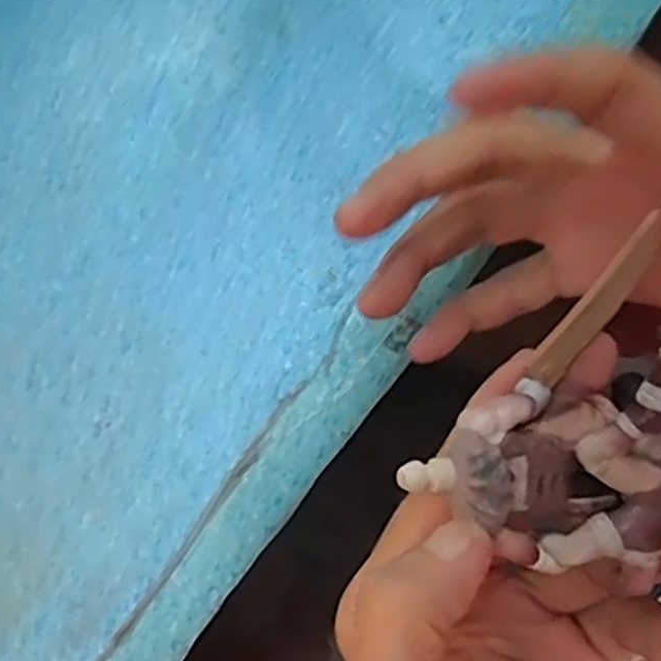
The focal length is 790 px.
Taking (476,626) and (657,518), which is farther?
(476,626)

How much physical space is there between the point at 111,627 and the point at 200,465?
0.054m

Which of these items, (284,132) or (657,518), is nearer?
(657,518)

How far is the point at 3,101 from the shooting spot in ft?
0.872

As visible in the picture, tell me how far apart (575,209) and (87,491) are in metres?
0.166

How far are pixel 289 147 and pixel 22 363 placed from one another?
0.113 metres

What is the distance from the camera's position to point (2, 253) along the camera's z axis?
0.836ft

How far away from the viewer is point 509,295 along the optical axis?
233mm

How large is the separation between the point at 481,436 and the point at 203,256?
12.4 cm

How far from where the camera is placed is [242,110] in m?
0.265

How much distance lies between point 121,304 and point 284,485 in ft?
0.258

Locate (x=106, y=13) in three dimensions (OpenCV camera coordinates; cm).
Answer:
(-7.9, -11.2, 27.2)

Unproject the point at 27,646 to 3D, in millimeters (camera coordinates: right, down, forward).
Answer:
(-91, 95, 233)

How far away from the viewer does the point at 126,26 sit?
0.892ft

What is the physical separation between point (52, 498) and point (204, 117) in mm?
134

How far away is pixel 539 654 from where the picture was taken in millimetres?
202

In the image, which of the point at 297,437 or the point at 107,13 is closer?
the point at 297,437

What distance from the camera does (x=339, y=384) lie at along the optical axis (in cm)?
25.0

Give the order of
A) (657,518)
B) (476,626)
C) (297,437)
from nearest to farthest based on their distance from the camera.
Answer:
(657,518), (476,626), (297,437)

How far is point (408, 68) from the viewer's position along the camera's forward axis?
269 millimetres

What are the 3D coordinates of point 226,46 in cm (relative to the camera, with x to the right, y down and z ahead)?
(-3.6, -9.8, 26.8)

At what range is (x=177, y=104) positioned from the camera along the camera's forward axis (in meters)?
0.266

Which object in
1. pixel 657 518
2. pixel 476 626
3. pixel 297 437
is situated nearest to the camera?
pixel 657 518
